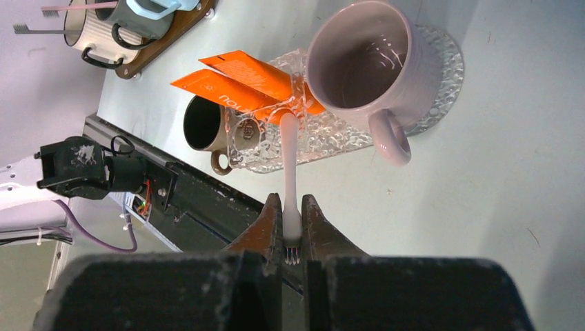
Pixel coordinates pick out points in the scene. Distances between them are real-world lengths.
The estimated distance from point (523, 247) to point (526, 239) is 0.7 cm.
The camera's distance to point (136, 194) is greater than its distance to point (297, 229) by 43.7 cm.
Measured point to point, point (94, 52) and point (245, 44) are 28.1 cm apart.
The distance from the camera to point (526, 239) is 23.4 cm.
